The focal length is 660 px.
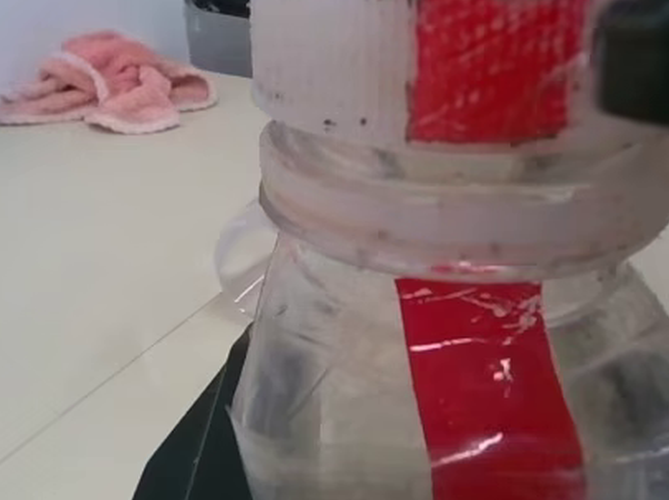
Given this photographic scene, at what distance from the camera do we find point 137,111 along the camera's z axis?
607 mm

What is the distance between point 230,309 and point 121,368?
6.2cm

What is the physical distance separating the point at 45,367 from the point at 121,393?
4.4 centimetres

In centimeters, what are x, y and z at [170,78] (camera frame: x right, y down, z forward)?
(-16.2, -17.1, 66.4)

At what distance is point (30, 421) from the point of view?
0.274 m

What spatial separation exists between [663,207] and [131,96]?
0.602 m

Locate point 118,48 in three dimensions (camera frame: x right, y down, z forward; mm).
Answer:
(-208, -195, 648)

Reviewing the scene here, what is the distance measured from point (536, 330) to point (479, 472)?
14mm

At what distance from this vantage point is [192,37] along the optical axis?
2.791ft

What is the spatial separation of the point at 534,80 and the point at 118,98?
59.9 centimetres

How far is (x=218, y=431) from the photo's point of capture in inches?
2.66

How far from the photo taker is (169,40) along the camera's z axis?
2.698 feet

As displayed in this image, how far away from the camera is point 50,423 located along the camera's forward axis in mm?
273

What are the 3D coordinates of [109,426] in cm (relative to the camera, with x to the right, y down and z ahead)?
(-9.2, 7.3, 27.2)

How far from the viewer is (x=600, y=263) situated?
0.059 m

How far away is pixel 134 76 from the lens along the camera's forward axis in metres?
0.637

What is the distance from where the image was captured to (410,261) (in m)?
0.059
